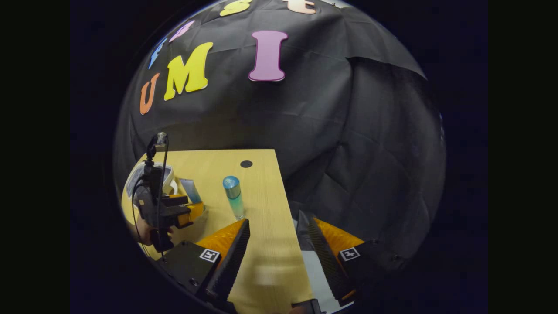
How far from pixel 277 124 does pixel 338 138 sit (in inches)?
16.65

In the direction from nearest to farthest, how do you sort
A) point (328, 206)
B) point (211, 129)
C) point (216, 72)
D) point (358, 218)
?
point (216, 72) → point (211, 129) → point (358, 218) → point (328, 206)

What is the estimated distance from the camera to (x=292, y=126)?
0.707 m

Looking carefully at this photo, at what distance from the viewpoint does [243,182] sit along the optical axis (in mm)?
488

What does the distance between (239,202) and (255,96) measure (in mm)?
533

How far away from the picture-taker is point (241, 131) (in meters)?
0.676

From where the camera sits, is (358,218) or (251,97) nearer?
(251,97)

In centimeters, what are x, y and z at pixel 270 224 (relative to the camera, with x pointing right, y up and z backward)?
(-2.9, -20.1, -33.8)

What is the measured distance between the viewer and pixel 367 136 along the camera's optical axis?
673mm

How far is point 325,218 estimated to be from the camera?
3.437 feet

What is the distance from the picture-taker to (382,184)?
0.616 meters

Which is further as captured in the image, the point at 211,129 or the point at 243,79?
the point at 211,129

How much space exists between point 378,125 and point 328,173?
0.543 meters

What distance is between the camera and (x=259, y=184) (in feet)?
1.596

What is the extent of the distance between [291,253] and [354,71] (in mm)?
1055

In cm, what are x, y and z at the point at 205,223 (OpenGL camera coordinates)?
(-21.8, -20.6, -31.1)

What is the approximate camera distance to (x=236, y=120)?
0.631 m
